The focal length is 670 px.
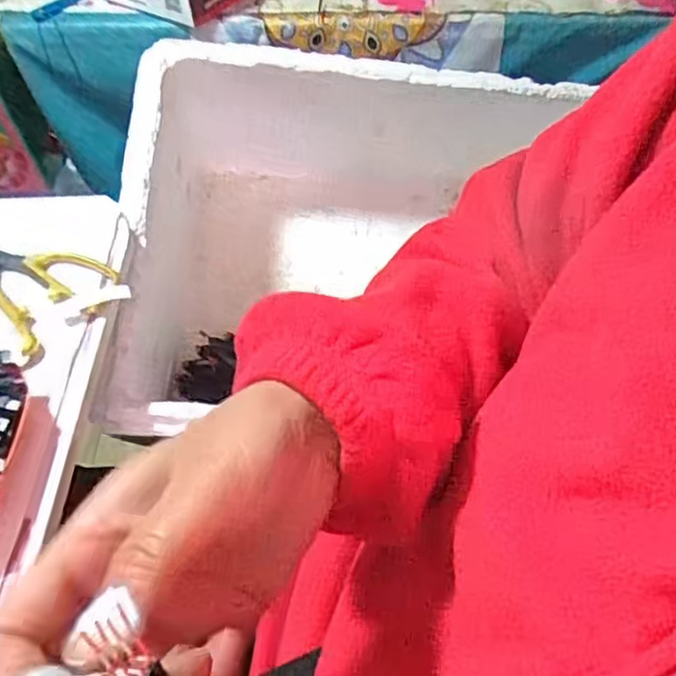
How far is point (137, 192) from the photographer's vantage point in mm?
557

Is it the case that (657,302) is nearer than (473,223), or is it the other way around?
(657,302)

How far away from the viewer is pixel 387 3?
2.229ft

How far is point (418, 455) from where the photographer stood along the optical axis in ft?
0.931

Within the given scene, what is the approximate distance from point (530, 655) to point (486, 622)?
1.16 inches

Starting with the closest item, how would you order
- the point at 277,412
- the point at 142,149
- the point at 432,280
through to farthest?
the point at 277,412 < the point at 432,280 < the point at 142,149

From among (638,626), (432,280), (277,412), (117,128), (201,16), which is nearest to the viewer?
(638,626)

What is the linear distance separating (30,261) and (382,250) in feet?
1.305

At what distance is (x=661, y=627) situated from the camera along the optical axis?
20.5 centimetres

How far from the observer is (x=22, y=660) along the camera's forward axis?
227 mm

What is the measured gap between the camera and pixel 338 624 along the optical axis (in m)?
0.373

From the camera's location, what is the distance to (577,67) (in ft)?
2.303

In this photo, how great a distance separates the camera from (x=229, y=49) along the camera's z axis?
58.8cm

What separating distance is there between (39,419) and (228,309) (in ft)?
1.132

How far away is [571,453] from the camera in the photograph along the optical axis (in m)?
0.246

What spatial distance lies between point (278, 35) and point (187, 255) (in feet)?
0.838

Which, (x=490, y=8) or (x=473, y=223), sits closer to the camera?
(x=473, y=223)

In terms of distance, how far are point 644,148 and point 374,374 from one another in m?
0.141

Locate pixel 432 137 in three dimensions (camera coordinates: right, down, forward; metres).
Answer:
(0.100, -0.212, 0.687)

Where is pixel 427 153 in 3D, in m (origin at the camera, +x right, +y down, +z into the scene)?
(0.099, -0.202, 0.716)

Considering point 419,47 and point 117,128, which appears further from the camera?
point 117,128

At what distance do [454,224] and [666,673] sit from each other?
242mm

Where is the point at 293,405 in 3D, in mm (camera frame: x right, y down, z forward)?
(-16, 26, 272)
